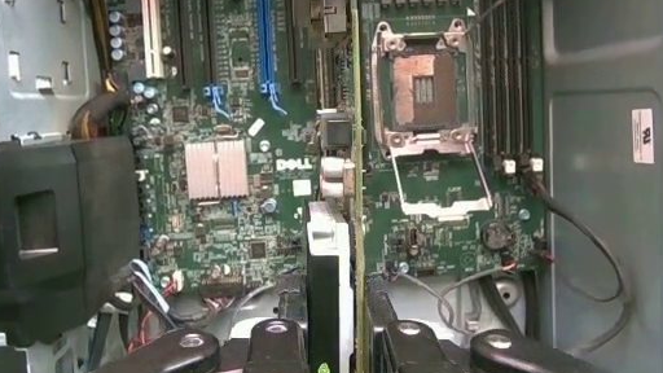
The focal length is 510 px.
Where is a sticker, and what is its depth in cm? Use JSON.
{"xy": [642, 117], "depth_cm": 27.9}
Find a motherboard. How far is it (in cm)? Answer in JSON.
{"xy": [242, 123], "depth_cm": 38.1}
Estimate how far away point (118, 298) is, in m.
0.327
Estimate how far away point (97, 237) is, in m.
0.289
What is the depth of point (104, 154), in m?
0.308
